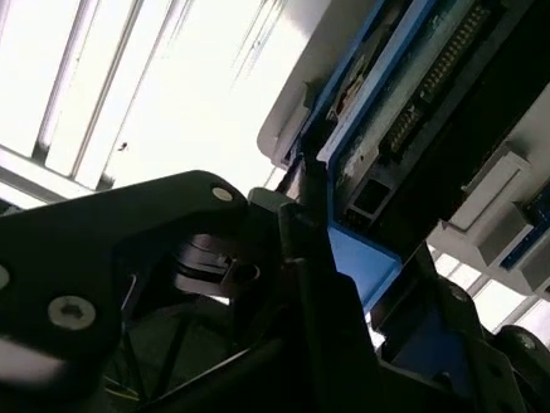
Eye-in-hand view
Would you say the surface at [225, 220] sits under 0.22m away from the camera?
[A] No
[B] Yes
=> B
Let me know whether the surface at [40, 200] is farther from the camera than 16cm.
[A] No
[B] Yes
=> B
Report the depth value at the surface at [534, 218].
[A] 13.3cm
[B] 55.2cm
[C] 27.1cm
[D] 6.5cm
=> C
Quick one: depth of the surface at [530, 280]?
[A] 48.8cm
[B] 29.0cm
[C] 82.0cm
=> B
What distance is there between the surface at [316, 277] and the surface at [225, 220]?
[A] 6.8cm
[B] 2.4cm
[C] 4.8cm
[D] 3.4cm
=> B
